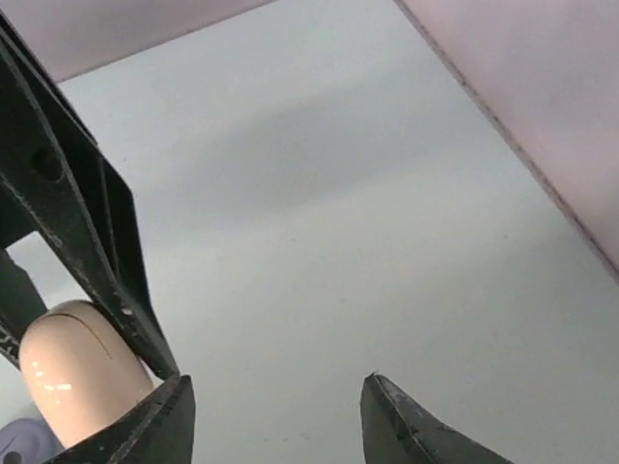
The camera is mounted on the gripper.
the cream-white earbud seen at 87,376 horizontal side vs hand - Left.
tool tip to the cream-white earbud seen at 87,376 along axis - 0.8 centimetres.
